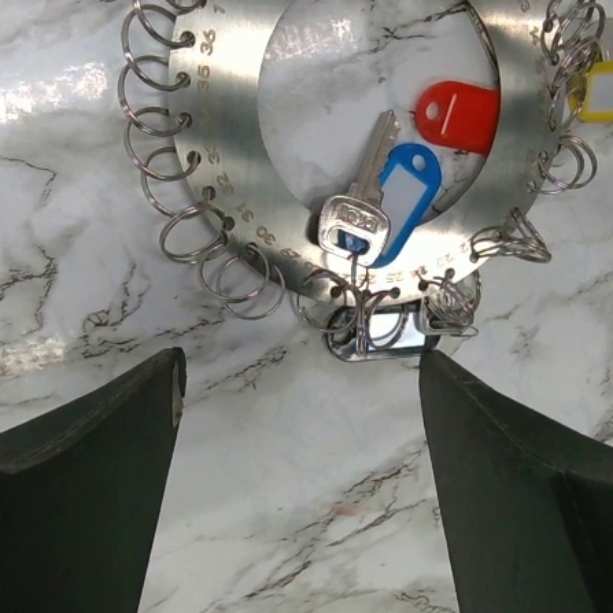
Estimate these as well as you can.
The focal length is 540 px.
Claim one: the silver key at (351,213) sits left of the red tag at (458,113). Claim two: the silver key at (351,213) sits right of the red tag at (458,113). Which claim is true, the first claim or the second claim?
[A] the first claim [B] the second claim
[A] the first claim

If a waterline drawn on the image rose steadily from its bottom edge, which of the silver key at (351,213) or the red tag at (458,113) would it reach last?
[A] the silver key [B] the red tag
[B] the red tag

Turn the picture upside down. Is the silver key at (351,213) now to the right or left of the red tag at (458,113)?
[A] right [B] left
[A] right

